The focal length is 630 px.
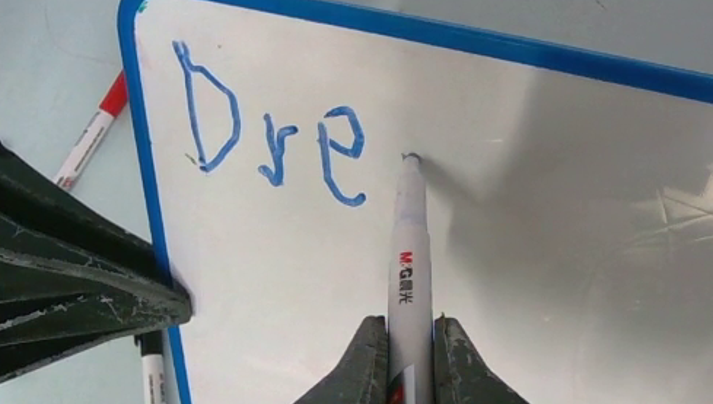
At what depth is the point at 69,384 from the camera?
35.0 centimetres

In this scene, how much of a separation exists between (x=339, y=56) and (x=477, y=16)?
21.6 cm

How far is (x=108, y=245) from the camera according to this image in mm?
241

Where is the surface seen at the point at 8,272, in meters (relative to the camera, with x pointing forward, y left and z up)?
(0.213, 0.112, -0.023)

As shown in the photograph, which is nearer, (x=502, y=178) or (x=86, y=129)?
(x=502, y=178)

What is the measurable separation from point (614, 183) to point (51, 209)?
18.8 cm

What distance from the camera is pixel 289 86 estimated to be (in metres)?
0.190

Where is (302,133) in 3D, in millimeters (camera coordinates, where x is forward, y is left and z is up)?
(195, 16, 20)

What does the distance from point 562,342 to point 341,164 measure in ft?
0.290

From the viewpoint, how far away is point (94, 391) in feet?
1.130

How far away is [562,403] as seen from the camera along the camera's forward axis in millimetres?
201

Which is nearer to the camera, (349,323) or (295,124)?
(295,124)

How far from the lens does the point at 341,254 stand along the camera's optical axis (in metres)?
0.209

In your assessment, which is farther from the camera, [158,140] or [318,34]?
[158,140]

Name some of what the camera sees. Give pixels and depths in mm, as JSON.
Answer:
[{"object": "whiteboard", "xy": [697, 286], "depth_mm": 165}, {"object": "white marker", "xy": [410, 235], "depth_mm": 152}]

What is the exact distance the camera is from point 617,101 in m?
0.154

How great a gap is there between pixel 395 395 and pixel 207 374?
0.172m

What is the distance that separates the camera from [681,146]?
0.152m
